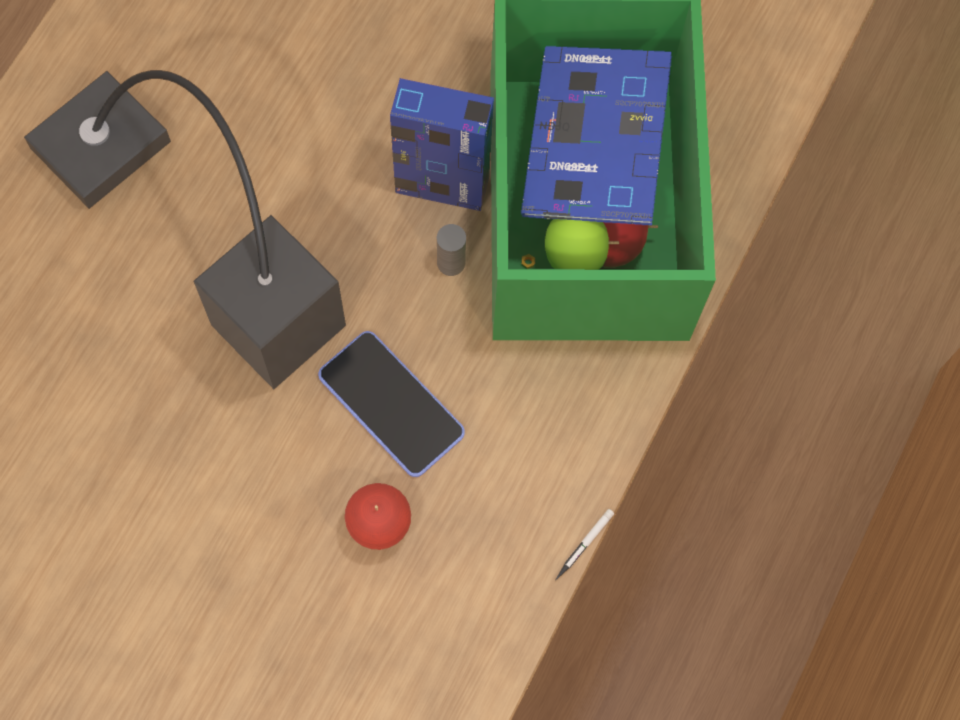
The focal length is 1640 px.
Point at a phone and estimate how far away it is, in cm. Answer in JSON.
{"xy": [391, 404], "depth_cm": 162.8}
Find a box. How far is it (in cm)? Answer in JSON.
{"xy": [441, 143], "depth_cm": 157.3}
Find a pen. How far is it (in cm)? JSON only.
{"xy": [586, 542], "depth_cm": 158.9}
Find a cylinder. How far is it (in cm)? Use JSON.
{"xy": [451, 249], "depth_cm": 161.8}
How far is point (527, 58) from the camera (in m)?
1.701
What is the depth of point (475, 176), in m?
1.626
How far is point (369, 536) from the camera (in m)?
1.545
